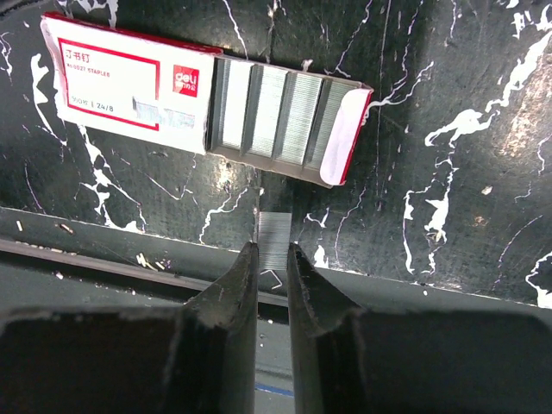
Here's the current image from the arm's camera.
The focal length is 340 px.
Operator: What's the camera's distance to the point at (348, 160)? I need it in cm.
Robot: 12.9
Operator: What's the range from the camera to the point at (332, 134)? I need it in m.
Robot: 0.124
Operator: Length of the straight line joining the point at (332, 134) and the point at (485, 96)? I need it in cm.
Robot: 5.5
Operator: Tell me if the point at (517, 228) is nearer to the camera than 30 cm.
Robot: yes
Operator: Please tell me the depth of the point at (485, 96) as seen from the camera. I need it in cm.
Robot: 11.8
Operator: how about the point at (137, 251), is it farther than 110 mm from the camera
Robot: yes
